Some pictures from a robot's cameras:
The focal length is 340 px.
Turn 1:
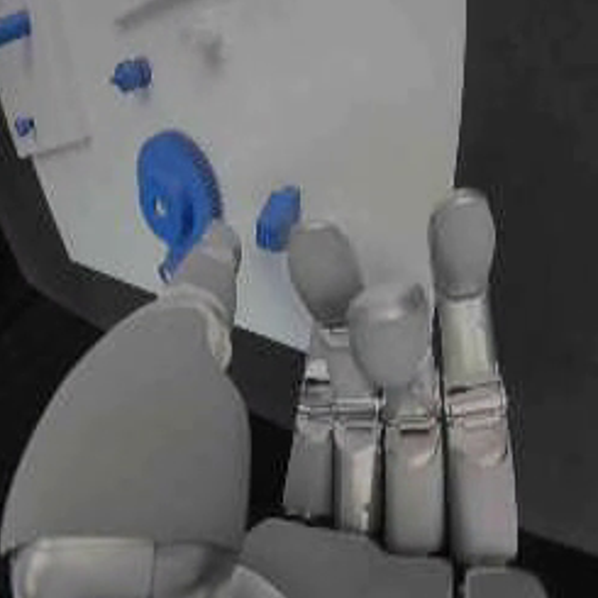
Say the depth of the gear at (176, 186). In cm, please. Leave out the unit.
14.5

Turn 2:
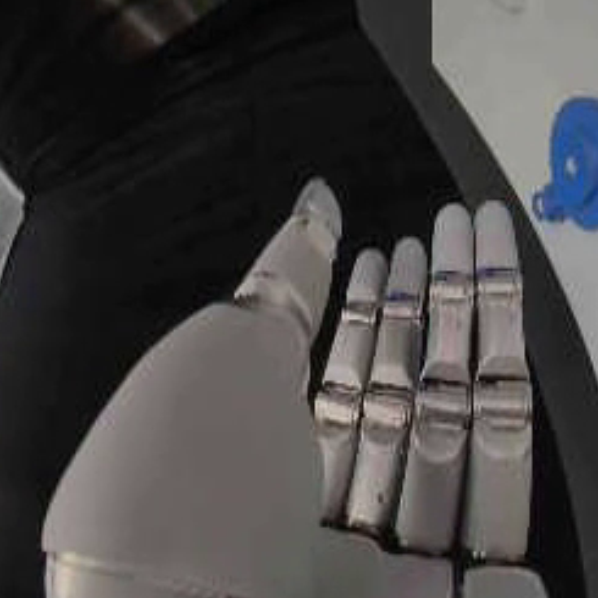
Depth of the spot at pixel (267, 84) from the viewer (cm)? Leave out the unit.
112.7

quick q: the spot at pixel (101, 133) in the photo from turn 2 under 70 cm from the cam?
no

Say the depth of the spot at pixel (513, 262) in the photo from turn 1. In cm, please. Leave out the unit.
10.7

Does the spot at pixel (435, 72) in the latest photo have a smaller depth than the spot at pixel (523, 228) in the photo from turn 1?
no

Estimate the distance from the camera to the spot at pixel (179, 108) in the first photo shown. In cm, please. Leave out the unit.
13.4

